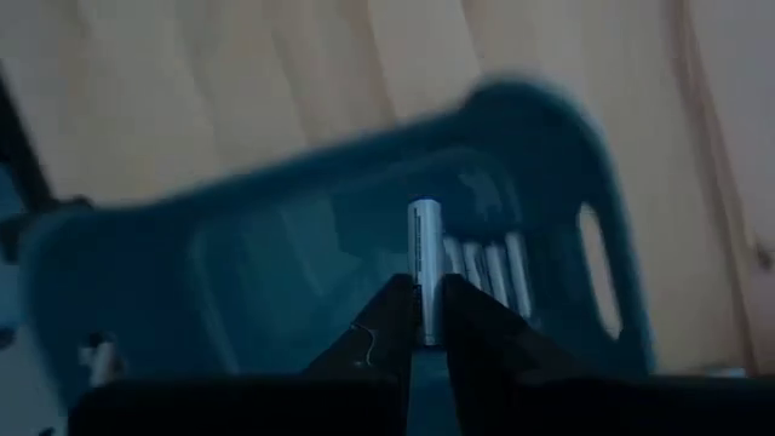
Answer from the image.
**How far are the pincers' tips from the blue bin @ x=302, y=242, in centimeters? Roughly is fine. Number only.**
11

